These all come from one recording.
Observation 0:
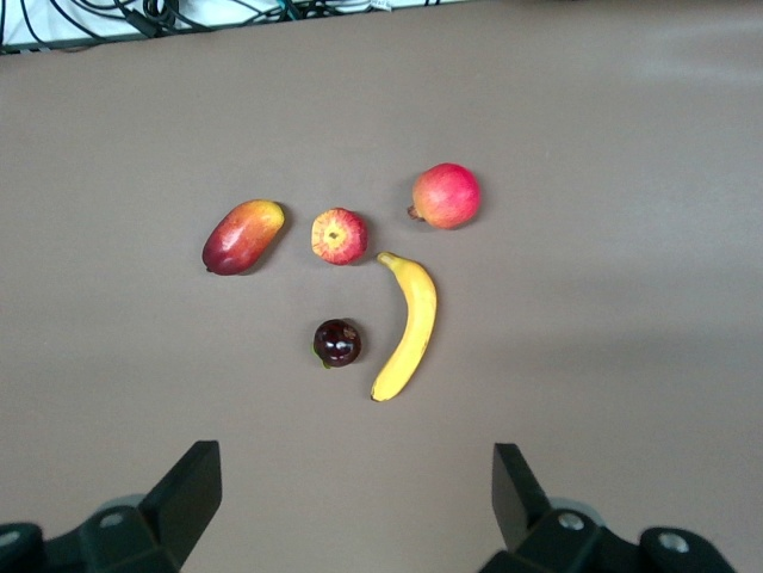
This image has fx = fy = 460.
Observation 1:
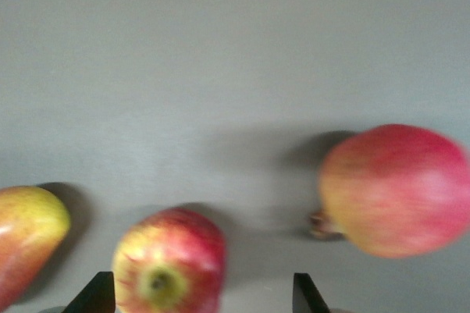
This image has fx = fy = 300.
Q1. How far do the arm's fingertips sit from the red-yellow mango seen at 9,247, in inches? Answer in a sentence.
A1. The red-yellow mango seen at 9,247 sits 5.0 inches from the gripper's fingertips.

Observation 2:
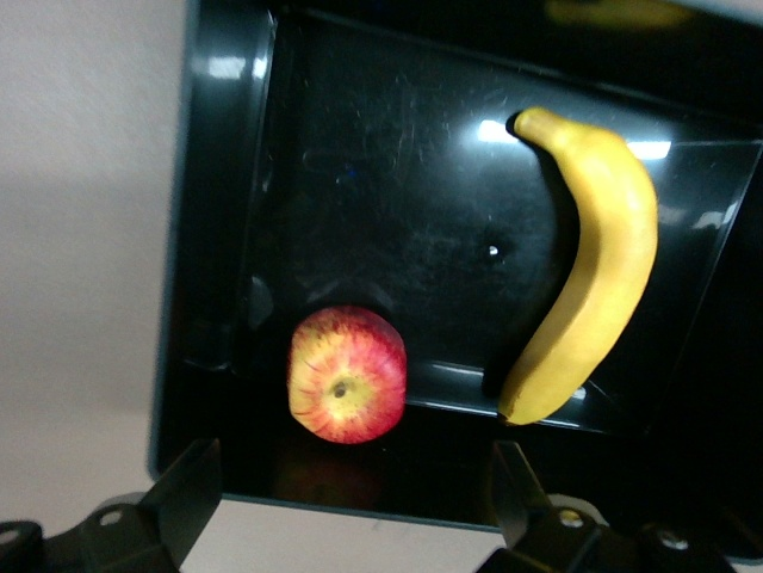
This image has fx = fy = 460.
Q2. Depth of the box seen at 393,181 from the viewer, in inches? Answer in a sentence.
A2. In camera coordinates, the box seen at 393,181 has a depth of 10.8 inches.

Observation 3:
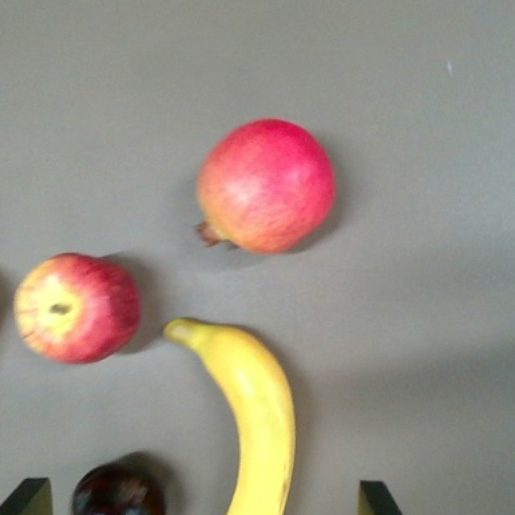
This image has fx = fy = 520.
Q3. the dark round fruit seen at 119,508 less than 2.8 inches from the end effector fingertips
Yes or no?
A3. no

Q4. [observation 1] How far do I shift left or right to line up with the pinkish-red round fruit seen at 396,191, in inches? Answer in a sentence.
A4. Measured sideways from the fingers, the position of the pinkish-red round fruit seen at 396,191 is 3.7 inches right.

